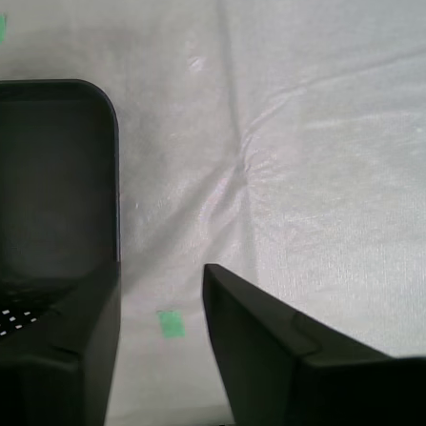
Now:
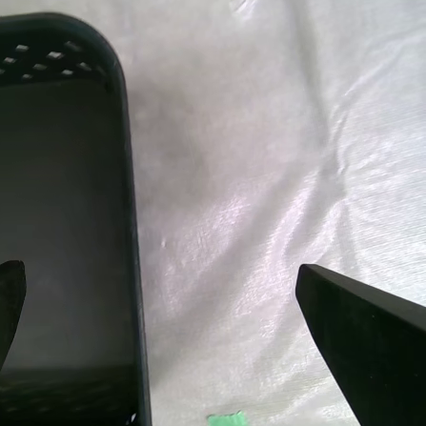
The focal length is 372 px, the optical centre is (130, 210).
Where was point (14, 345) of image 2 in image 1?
[41, 262]
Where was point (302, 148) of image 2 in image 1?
[225, 153]
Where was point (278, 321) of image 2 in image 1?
[203, 257]
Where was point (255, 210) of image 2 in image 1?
[194, 189]
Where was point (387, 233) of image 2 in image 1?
[271, 209]
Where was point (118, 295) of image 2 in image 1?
[107, 236]
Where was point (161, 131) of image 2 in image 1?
[140, 136]
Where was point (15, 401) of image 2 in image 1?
[40, 296]
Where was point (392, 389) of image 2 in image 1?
on the gripper
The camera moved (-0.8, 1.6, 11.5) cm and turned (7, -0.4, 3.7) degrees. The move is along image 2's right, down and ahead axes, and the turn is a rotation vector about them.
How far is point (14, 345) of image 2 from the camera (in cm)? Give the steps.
Match in image 1: (41, 262)
Lens distortion: small
With the camera's turn undone = (41, 262) rotated by (-7, 0.4, -3.7) degrees = (47, 315)
Parallax in x = 47 - 14 = 33 px
Pixels from centre = 47 - 130 = -83 px
Depth = (focal length * move right - pixels from centre * move ahead) / parallax = (372 * (-0.8) - (-83) * 11.5) / 33 = (-297.6 - (-954.5)) / 33 = 656.9 / 33 = 19.9 cm
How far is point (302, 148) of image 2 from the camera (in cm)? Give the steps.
Match in image 1: (225, 153)
Lens distortion: small
With the camera's turn undone = (225, 153) rotated by (-7, 0.4, -3.7) degrees = (224, 193)
Parallax in x = 224 - 302 = -78 px
Pixels from centre = 224 - 130 = 94 px
Depth = (focal length * move right - pixels from centre * move ahead) / parallax = (372 * (-0.8) - 94 * 11.5) / (-78) = (-297.6 - 1081) / (-78) = -1378.6 / (-78) = 17.7 cm
